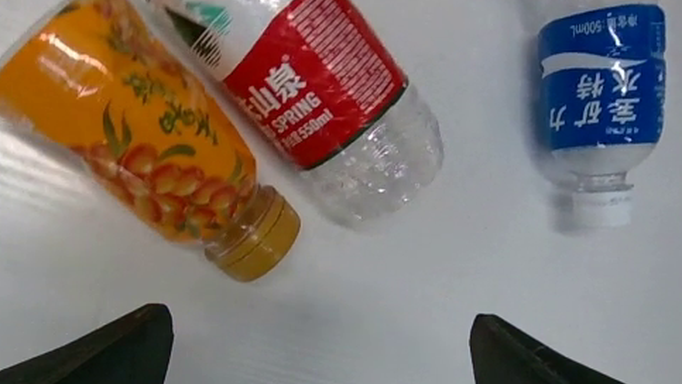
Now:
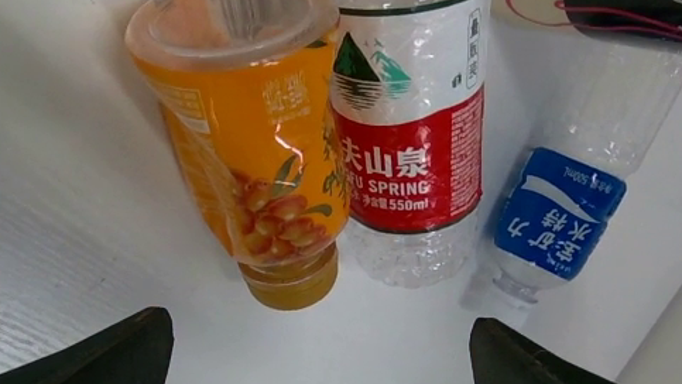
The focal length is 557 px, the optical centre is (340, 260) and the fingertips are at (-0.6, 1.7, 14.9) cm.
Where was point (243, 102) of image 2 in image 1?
[33, 83]
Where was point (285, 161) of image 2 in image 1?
[103, 117]
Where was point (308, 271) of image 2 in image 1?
[243, 224]
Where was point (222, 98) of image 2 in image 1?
[16, 88]
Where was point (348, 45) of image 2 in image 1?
[174, 17]
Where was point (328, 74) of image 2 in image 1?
[102, 30]
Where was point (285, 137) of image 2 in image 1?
[87, 95]
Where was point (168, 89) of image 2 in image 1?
out of view
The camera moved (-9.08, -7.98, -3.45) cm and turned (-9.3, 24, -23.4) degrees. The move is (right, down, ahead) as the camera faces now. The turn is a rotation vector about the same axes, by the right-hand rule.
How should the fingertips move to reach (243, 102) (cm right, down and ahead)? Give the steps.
In image 1: (33, 83)
Lens distortion: small
With the camera's turn undone = (33, 83) rotated by (9.3, -24, 23.4) degrees = (-254, -359)
Parallax in x = -254 - 243 = -497 px
Pixels from centre = -254 - 340 = -594 px
Depth = (focal length * move right - pixels from centre * move ahead) / parallax = (557 * (-9.08) - (-594) * (-3.45)) / (-497) = (-5057.56 - 2049.3) / (-497) = -7106.86 / (-497) = 14.3 cm
Right of the camera = (x - centre x) * depth / focal length = (243 - 340) * 14.3 / 557 = -2.5 cm
Down from the camera = (y - centre y) * depth / focal length = (102 - 260) * 14.3 / 557 = -4.1 cm
From the fingertips = (right, down, depth) - fingertips = (-2.5, -4.1, 14.3) - (-0.6, 1.7, 14.9) = (-1.9, -5.8, -0.6) cm
Between the fingers? no
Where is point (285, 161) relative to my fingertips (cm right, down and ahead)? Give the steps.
In image 1: (103, 117)
Lens distortion: small
With the camera's turn undone = (103, 117) rotated by (9.3, -24, 23.4) degrees = (-143, -229)
Parallax in x = -143 - 285 = -428 px
Pixels from centre = -143 - 340 = -483 px
Depth = (focal length * move right - pixels from centre * move ahead) / parallax = (557 * (-9.08) - (-483) * (-3.45)) / (-428) = (-5057.56 - 1666.35) / (-428) = -6723.91 / (-428) = 15.7 cm
Right of the camera = (x - centre x) * depth / focal length = (285 - 340) * 15.7 / 557 = -1.6 cm
Down from the camera = (y - centre y) * depth / focal length = (161 - 260) * 15.7 / 557 = -2.8 cm
From the fingertips = (right, down, depth) - fingertips = (-1.6, -2.8, 15.7) - (-0.6, 1.7, 14.9) = (-1.0, -4.5, 0.8) cm
Between the fingers? no
